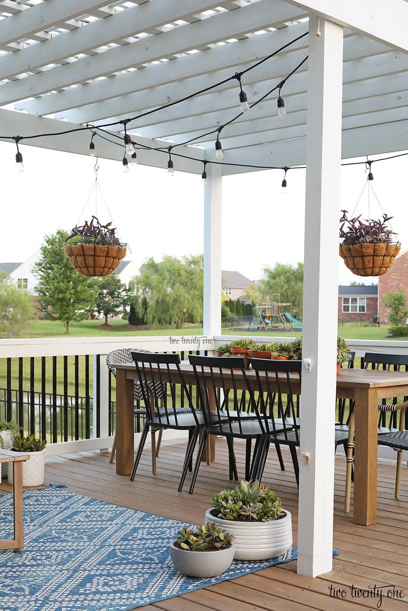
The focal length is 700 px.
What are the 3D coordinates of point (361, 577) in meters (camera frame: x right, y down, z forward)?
(0.69, 1.19, 3.06)

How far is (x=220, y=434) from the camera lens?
14.6ft

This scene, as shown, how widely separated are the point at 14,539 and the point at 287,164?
14.3 feet

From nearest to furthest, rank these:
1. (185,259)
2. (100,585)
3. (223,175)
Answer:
1. (100,585)
2. (223,175)
3. (185,259)

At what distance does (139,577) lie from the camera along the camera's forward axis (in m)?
3.03

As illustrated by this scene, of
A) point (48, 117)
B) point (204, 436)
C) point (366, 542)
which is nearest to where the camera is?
point (366, 542)

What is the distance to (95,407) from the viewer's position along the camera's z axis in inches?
239

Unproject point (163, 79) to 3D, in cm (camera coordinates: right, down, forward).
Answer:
(-29, -161, 498)

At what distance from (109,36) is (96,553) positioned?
2933 millimetres

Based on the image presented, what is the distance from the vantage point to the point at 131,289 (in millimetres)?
10914

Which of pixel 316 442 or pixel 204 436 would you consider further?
pixel 204 436

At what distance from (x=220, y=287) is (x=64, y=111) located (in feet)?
7.33

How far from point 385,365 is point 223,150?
2.73m

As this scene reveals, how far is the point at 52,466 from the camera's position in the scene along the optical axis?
5473 millimetres

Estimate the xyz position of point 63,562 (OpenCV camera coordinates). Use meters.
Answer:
(-0.65, 1.19, 3.23)

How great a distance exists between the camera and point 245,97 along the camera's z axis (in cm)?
397

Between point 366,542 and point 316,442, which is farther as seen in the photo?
point 366,542

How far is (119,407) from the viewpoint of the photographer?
17.1 ft

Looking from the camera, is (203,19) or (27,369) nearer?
(203,19)

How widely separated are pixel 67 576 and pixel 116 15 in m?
3.11

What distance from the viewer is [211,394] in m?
5.62

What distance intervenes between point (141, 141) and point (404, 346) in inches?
117

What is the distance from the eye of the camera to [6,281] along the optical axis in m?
10.0
